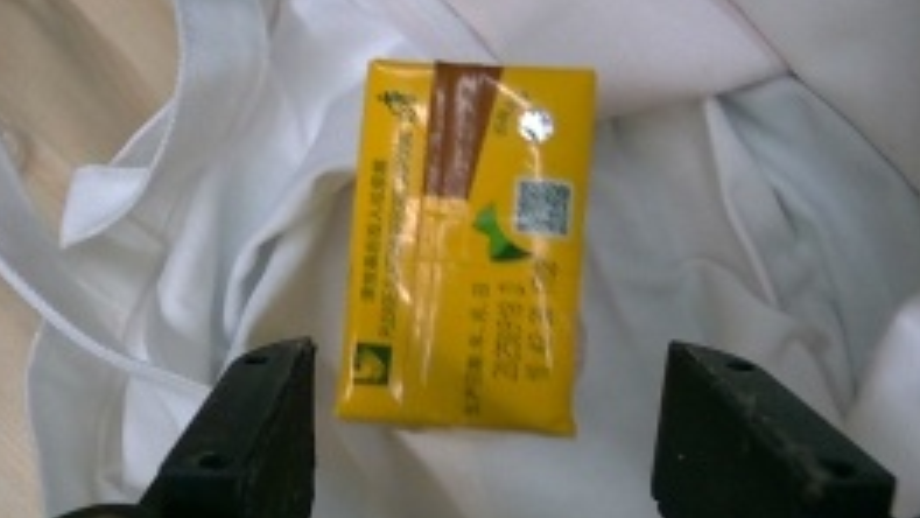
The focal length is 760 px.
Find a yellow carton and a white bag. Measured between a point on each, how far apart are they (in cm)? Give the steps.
Yellow carton: at (466, 243), depth ≈ 12.7 cm
White bag: at (792, 148), depth ≈ 22.1 cm
Gap in the image plane ≈ 10.9 cm
Depth gap = 22.1 − 12.7 = 9.4 cm
Distance = √(gap in the image plane² + depth gap²) = √(10.9² + 9.4²) = 14.4 cm
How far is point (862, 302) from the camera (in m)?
0.217
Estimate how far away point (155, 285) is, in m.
0.222
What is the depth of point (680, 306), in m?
0.230
